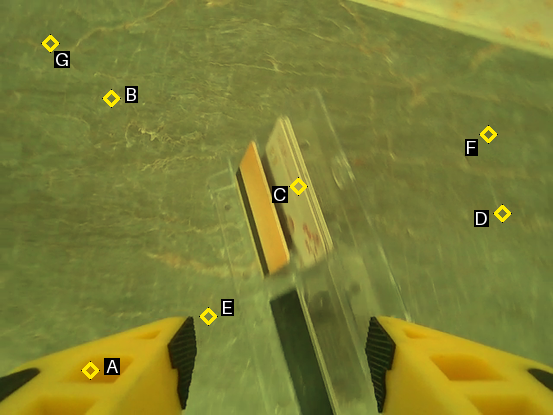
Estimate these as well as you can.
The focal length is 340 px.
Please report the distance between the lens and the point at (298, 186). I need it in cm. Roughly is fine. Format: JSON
{"result_cm": 20}
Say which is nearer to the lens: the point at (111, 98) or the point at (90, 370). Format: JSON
{"result": "point at (90, 370)"}
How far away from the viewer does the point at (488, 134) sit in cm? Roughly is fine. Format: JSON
{"result_cm": 28}
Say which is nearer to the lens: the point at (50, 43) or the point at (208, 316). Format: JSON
{"result": "point at (208, 316)"}
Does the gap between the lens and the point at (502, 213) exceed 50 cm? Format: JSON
{"result": false}
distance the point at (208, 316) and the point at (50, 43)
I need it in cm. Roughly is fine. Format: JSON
{"result_cm": 36}
